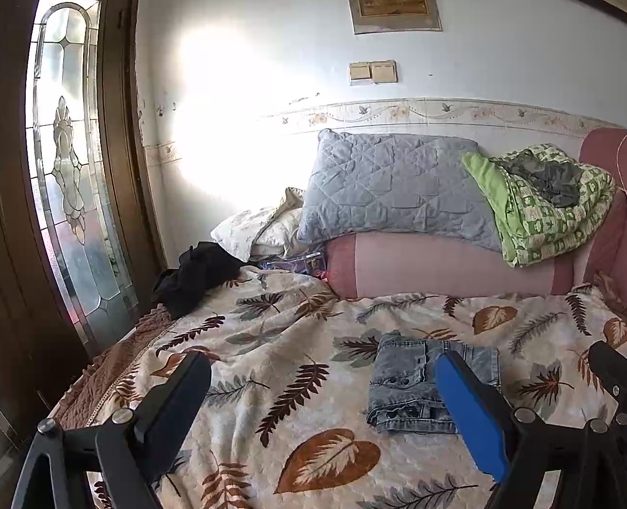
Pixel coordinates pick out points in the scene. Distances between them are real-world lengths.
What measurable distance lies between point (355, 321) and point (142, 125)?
124.7 centimetres

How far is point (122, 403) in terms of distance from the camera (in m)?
0.45

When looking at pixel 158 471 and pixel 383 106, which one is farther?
pixel 383 106

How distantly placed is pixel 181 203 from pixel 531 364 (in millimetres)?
1421

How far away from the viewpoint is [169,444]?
7.1 centimetres

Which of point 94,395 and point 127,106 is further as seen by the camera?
point 127,106

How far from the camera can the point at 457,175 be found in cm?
77.0

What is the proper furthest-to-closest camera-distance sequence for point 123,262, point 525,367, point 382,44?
point 123,262, point 382,44, point 525,367

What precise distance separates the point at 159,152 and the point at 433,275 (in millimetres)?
1287

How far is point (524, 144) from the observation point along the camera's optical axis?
0.83 m

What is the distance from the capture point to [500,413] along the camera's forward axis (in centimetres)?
6.6

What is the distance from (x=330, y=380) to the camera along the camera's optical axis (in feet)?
1.72

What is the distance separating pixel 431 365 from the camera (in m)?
0.46

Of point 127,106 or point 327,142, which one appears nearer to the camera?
point 327,142

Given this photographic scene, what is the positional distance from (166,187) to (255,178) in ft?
1.61

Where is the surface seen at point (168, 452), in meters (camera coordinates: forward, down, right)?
(0.069, 0.060, -0.045)

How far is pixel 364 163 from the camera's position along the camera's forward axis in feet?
2.87

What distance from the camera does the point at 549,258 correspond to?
671mm

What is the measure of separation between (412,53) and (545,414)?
1.12 m

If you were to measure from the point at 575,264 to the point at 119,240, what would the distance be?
1.70m

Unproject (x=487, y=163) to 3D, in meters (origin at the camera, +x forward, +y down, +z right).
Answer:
(0.739, -0.273, 0.506)

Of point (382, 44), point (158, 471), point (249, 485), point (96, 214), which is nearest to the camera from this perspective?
point (158, 471)

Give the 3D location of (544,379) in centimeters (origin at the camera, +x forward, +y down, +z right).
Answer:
(40.6, 23.2, 44.3)
